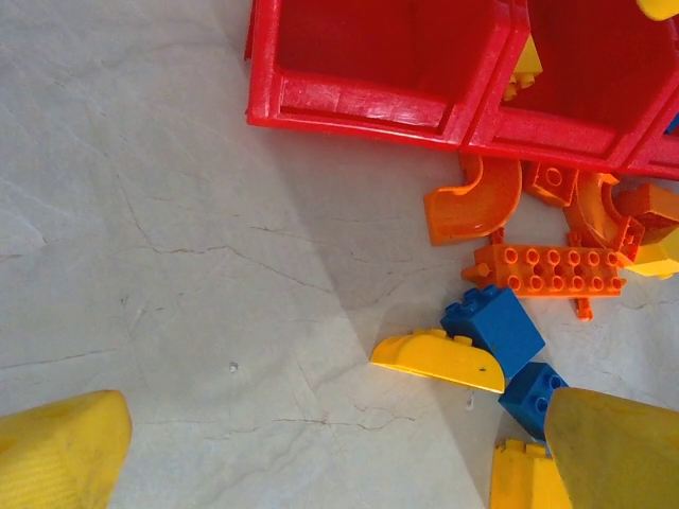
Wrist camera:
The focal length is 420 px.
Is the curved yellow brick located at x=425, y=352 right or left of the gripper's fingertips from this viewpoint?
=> Right
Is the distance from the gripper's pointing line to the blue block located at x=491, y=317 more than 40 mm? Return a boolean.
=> True
